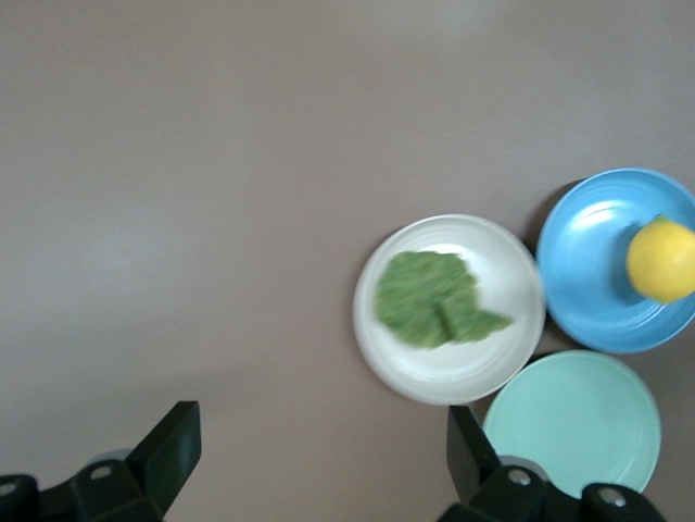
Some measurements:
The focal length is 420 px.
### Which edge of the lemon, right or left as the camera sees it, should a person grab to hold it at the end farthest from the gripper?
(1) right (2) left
(1)

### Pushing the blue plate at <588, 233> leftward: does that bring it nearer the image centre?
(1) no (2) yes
(2)

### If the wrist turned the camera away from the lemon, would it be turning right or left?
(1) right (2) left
(2)

